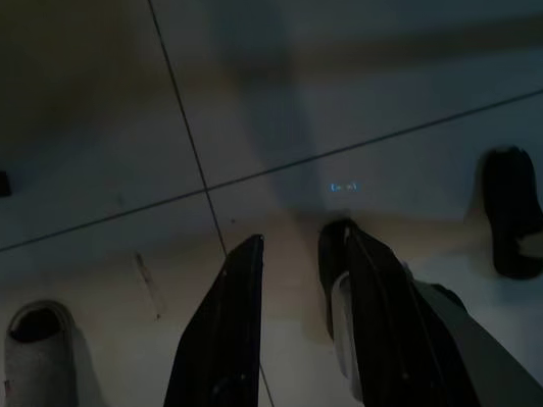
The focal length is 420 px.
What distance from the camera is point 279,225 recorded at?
2.096 ft

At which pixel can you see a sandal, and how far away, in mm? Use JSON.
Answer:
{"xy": [40, 366], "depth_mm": 626}

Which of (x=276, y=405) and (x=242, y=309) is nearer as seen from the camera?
(x=242, y=309)

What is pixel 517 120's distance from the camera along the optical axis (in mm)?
607

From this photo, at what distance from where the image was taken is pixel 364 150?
0.62m

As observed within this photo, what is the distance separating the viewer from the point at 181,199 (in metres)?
0.64

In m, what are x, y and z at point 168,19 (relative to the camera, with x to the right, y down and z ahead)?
(-0.157, -0.280, 0.621)

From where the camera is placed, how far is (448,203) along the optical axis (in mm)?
627

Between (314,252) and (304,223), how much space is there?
0.156ft

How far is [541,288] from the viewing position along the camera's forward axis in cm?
63.3

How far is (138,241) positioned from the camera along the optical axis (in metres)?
0.65

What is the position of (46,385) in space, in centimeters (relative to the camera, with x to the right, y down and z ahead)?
(-33.7, 27.2, 62.2)

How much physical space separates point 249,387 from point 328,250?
1.816 feet

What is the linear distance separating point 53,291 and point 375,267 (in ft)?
2.29

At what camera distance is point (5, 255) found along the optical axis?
65.8cm

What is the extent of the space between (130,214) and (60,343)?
23.3 centimetres

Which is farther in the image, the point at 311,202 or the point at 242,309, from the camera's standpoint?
the point at 311,202
